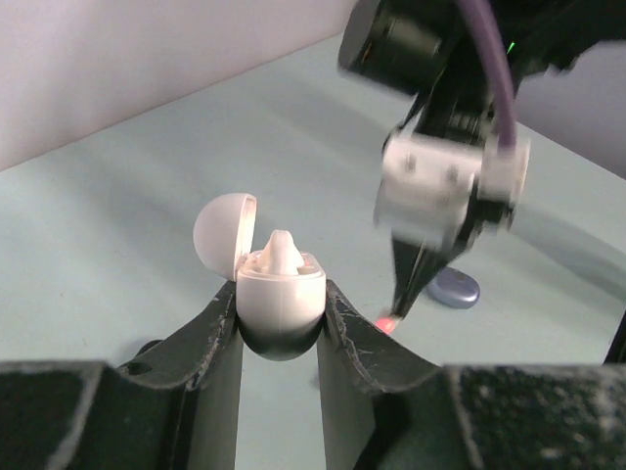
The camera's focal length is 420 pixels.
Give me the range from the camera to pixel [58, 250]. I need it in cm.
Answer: approximately 47.2 centimetres
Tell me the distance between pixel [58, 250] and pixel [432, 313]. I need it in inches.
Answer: approximately 17.6 inches
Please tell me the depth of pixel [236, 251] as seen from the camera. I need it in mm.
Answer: approximately 111 millimetres
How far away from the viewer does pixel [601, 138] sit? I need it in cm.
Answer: approximately 80.3 centimetres
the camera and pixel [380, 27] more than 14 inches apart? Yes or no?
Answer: no
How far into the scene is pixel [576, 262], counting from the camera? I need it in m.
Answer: approximately 0.608 metres
